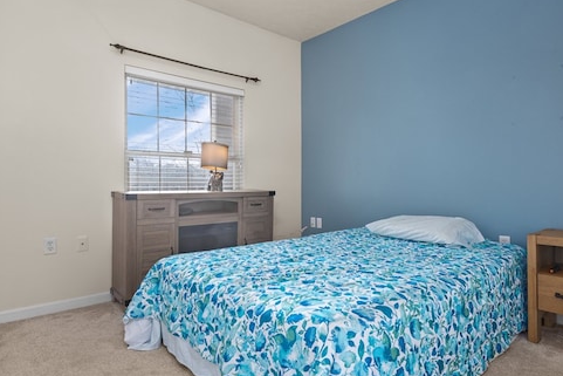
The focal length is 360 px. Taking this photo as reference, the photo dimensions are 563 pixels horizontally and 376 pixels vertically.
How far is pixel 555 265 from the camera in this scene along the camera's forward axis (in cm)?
212

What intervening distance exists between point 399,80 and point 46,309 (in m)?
3.36

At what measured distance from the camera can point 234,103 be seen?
151 inches

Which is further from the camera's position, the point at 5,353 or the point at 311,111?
the point at 311,111

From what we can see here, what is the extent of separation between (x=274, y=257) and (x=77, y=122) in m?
1.94

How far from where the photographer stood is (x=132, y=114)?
3216mm

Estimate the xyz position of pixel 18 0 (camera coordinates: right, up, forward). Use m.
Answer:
(-1.79, 1.29, 2.69)

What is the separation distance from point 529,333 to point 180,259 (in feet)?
6.79

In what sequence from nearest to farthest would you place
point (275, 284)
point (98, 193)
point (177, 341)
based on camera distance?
point (275, 284)
point (177, 341)
point (98, 193)

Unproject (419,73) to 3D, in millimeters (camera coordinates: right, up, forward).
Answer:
(1208, 999, 3072)

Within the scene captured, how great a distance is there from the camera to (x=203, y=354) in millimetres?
1653

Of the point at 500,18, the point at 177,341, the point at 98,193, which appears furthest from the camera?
the point at 98,193

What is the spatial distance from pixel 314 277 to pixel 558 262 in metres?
1.77

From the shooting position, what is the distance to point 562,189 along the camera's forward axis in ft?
7.33

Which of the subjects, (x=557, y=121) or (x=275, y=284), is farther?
(x=557, y=121)

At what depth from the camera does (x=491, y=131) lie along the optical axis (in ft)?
8.57

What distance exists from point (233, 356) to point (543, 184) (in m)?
2.27

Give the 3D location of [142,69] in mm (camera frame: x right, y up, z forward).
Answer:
(-1159, 996, 3195)

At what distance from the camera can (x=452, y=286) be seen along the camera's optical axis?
1.56 metres

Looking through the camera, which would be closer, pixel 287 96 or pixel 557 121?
pixel 557 121

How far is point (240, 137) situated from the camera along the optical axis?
3.84 meters

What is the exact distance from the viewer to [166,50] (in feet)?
10.9

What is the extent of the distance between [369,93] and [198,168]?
1810 mm
